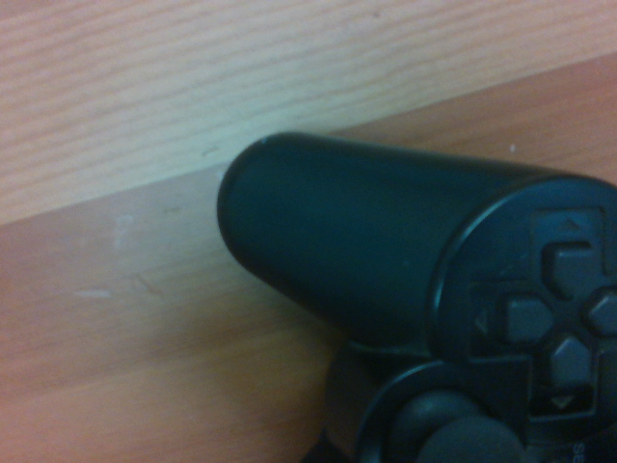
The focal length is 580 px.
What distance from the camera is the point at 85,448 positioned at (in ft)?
0.477

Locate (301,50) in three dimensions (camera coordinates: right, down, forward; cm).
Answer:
(-0.2, -4.0, 13.3)

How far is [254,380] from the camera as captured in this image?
14.4 centimetres

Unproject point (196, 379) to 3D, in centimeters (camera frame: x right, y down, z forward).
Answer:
(-2.8, 3.8, 14.4)

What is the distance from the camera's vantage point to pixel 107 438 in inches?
5.72

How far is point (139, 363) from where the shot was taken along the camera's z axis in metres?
0.143

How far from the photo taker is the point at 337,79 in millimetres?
134

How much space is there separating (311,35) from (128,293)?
0.074m

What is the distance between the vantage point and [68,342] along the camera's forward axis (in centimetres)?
14.2

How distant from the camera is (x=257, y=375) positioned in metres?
0.144

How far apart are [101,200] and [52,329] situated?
0.110ft

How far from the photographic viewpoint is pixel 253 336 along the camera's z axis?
0.468ft

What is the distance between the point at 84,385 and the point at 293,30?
0.321 feet

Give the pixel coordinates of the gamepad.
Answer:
[357,242]

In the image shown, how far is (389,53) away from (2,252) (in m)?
0.101
